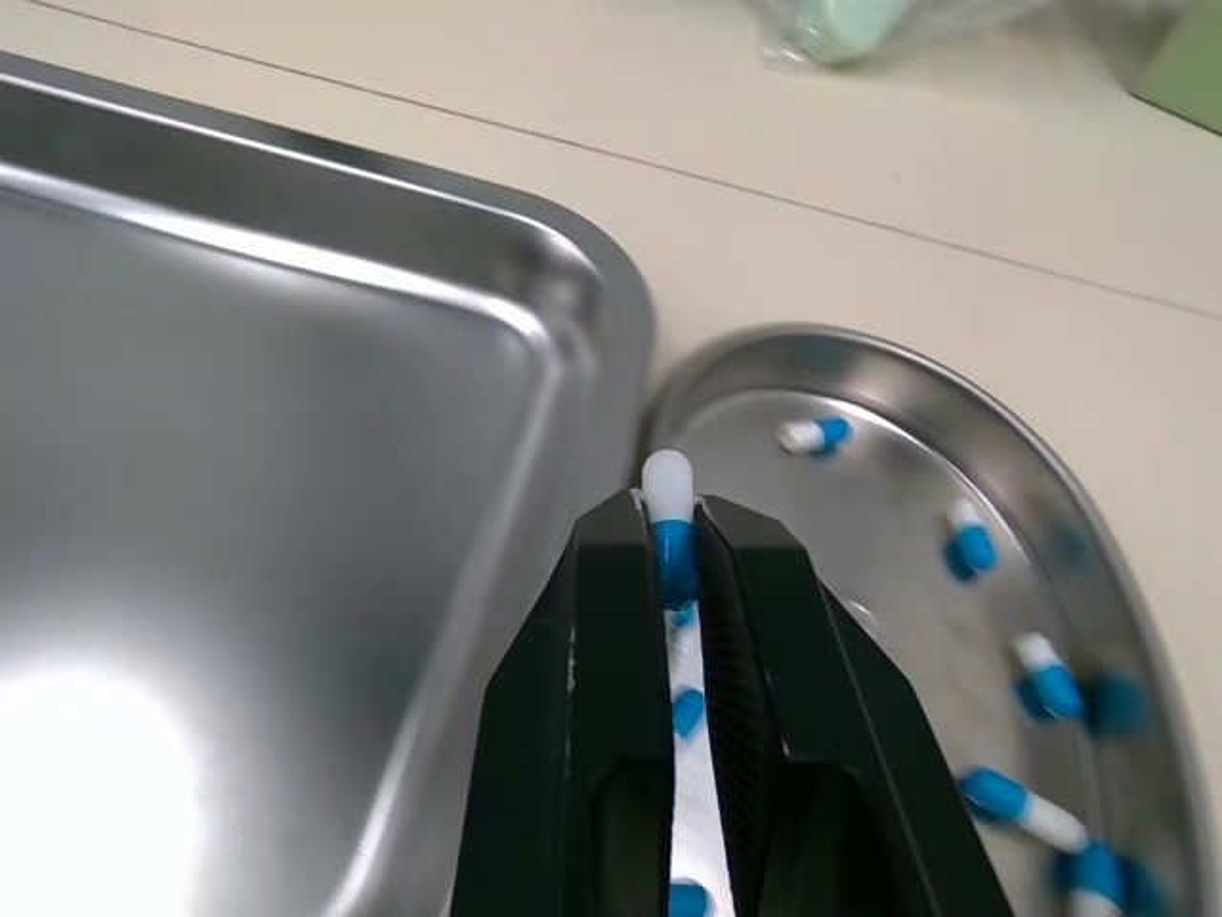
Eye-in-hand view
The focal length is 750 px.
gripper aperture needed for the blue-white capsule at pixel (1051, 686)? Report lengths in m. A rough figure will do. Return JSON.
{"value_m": 0.01}
